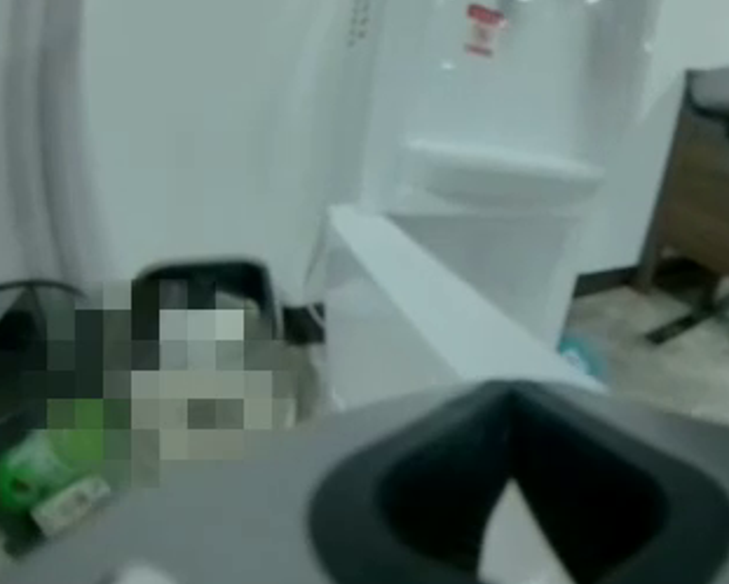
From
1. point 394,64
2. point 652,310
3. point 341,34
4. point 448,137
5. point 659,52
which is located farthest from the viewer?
point 652,310

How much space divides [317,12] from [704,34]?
1.129m

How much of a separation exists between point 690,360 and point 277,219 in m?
0.966

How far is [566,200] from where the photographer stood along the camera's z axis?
0.309 metres

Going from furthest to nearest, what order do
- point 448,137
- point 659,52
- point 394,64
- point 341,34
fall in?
1. point 659,52
2. point 341,34
3. point 448,137
4. point 394,64

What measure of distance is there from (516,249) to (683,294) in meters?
0.942

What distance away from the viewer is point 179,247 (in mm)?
608

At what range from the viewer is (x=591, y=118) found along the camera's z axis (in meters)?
0.295

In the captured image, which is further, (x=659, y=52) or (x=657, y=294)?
(x=657, y=294)

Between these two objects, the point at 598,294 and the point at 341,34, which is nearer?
the point at 341,34

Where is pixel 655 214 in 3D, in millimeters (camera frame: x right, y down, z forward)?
(873, -205, 815)

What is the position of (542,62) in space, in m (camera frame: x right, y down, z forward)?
(0.157, -0.219, 0.260)

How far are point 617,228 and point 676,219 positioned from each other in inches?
8.01

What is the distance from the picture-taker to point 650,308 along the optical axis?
0.811 m

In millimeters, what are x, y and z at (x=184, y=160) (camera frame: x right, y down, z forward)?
(-289, -185, 543)

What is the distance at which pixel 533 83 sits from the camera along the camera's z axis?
27.0 centimetres

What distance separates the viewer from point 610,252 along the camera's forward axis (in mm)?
846

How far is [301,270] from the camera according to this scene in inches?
26.29

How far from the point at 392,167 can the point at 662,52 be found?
3.130 ft

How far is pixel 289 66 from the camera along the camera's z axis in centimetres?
49.2

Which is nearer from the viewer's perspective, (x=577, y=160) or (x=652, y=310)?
(x=577, y=160)

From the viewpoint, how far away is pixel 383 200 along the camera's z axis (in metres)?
0.285

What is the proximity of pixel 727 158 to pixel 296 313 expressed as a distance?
44.64 inches
